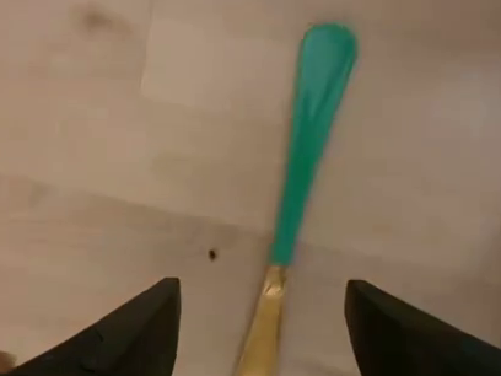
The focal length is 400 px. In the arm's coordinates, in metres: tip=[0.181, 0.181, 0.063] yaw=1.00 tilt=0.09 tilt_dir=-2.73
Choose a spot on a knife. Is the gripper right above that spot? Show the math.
Knife: at (289, 251)
Where the gripper would land: (262, 217)
Gap right in the image ~ 0.013 m
Gap up in the image ~ -0.014 m
Image right, in the arm's axes = (cos(yaw), sin(yaw)) = (cos(1.00), sin(1.00)) = (0.540, 0.841)
Image up, in the arm's axes = (-sin(yaw), cos(yaw)) = (-0.841, 0.540)
Move = gap right * image right + gap up * image up = 0.013 * (0.540, 0.841) + (-0.014) * (-0.841, 0.540) = (0.019, 0.003) m
New position = tip + move = (0.181, 0.181) + (0.019, 0.003) = (0.200, 0.184) m
Length of the move = sqrt(0.019**2 + 0.003**2) = 0.019 m
Lined up (within 0.02 m)? 0.019 < 0.02, so yes
